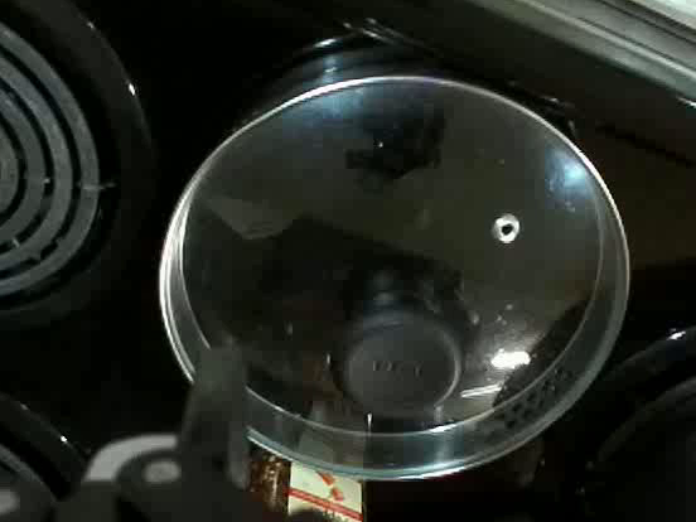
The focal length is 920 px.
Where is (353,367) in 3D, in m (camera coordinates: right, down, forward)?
(0.002, 0.042, 0.365)

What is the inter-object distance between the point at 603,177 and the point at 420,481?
0.197 meters

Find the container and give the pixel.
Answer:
(323,497)

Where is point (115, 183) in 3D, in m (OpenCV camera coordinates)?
(-0.104, -0.034, 0.412)

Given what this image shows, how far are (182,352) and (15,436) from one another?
0.129 m

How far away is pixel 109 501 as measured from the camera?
4.45 inches

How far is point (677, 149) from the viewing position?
41.2cm

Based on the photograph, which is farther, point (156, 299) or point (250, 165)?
point (156, 299)

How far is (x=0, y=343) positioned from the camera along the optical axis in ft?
1.515

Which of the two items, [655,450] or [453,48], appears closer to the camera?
[453,48]

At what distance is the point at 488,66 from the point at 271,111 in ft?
0.308

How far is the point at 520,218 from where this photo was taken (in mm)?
414

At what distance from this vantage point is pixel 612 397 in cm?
47.8

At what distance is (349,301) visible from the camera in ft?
1.227

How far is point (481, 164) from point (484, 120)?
2.1cm

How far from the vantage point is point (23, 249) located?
16.48 inches

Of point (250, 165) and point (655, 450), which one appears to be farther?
point (655, 450)

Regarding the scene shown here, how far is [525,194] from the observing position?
1.337ft
